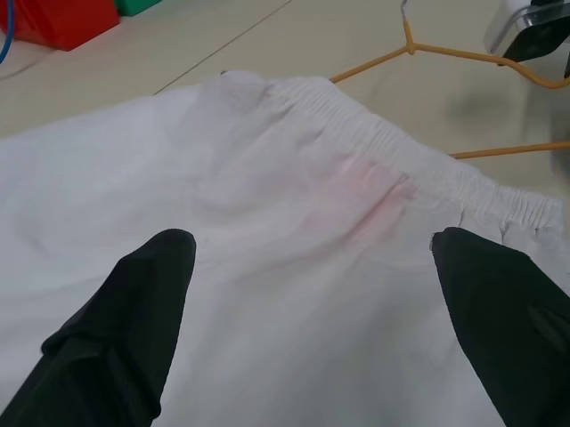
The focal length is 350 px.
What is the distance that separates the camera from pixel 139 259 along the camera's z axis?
0.248 ft

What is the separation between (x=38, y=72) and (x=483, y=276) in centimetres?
53.3

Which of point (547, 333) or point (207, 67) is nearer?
point (547, 333)

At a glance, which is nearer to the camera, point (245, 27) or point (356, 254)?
point (356, 254)

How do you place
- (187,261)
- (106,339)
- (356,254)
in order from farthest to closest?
(356,254) > (187,261) > (106,339)

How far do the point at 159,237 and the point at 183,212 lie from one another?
133 millimetres

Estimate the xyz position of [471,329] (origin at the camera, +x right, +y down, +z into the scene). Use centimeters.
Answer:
(4.3, 2.6, 8.0)

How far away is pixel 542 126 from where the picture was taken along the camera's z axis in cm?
27.7

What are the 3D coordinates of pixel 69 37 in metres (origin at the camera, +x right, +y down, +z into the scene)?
(-0.291, -0.241, 0.468)

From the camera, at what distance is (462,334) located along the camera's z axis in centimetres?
8.3

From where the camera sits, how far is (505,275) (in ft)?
0.23

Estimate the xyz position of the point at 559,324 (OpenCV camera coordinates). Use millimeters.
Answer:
(47, 19, 59)

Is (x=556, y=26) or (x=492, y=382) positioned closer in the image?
(x=492, y=382)

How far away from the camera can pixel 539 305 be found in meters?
0.06

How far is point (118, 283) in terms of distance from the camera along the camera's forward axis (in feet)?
0.22

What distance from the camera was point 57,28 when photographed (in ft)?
1.49

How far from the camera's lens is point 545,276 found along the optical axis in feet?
0.23

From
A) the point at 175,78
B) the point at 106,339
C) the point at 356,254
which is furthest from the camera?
the point at 175,78

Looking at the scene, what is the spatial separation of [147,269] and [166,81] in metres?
0.36

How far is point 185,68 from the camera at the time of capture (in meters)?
0.40

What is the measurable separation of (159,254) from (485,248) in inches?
2.94

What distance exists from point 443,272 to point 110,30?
58.2cm
